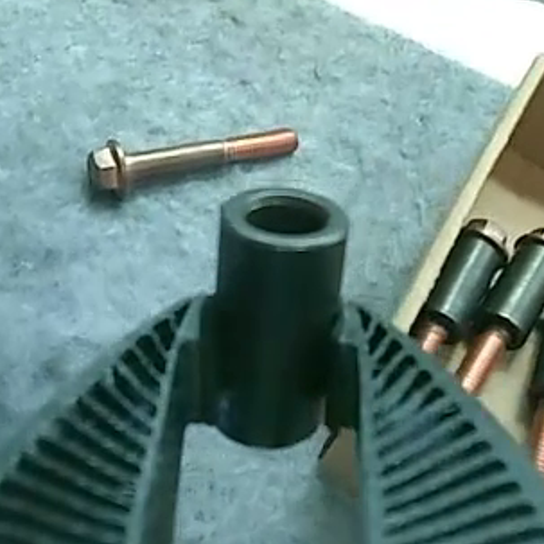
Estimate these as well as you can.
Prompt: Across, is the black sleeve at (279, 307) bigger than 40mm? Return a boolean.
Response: false

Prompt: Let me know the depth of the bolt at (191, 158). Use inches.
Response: It's roughly 11.1in from the lens.

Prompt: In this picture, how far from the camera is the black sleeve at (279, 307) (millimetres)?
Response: That's 117mm.

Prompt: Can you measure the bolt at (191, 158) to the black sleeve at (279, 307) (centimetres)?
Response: Roughly 17.0cm in a straight line.

